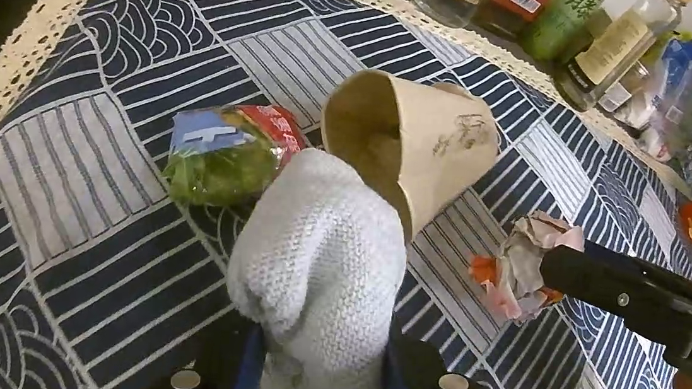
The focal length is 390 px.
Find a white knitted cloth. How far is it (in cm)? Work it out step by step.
Pixel: (319, 253)
Edges: (236, 306), (390, 323)
Size in pixels = √((390 - 236)² + (323 - 306)²) = 155 px
Actual size ≈ 4.1 cm
Depth = focal length × actual size / size in pixels = 390 × 4.1 / 155 = 10.3 cm
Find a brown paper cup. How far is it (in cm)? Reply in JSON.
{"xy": [417, 142], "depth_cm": 15.2}
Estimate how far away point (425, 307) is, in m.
0.181
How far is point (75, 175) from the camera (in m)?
0.145
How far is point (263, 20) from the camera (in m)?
0.226
